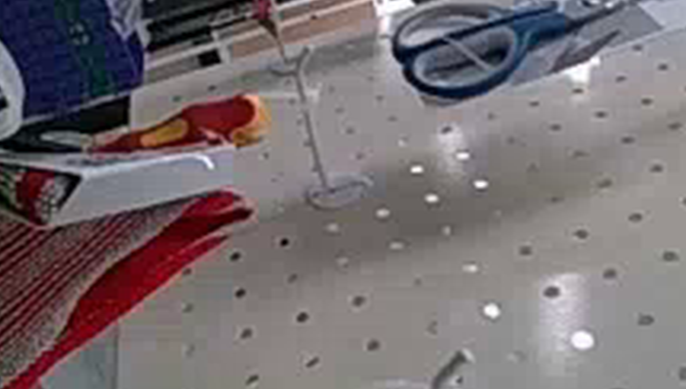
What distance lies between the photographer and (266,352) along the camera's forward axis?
13.06 inches

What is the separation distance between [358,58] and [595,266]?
264 millimetres

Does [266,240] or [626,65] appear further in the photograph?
[626,65]

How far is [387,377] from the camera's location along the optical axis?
309 millimetres

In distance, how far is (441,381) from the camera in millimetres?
197

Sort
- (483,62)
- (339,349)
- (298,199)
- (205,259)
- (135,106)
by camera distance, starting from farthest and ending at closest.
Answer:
(135,106), (298,199), (205,259), (483,62), (339,349)

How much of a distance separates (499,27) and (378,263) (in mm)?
136

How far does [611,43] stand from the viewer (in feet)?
1.12

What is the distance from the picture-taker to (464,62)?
355mm

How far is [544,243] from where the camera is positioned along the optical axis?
0.35 m

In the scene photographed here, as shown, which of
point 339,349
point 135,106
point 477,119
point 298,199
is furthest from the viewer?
point 135,106

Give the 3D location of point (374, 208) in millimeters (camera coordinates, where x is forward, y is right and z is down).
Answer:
(396, 17, 8)

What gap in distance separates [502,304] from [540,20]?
14.4 centimetres

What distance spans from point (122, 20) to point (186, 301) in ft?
8.13

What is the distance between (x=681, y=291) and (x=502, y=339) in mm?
82

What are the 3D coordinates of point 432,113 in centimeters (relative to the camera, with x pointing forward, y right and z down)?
(45.9, 5.8, -5.4)

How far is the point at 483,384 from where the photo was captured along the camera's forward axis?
0.30 meters

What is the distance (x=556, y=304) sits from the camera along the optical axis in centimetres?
32.3

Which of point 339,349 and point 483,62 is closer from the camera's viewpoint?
point 339,349

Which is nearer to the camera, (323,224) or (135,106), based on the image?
(323,224)

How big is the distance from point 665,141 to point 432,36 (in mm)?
146

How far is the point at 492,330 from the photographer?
318mm

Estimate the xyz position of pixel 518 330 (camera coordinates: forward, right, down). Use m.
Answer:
(0.316, 0.078, 0.061)
